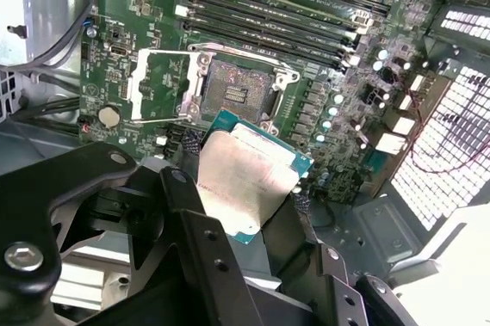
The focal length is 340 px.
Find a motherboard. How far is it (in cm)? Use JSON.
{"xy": [307, 69], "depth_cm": 30.3}
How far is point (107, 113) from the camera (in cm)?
32.6
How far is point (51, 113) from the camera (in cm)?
34.1
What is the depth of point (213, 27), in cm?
28.4
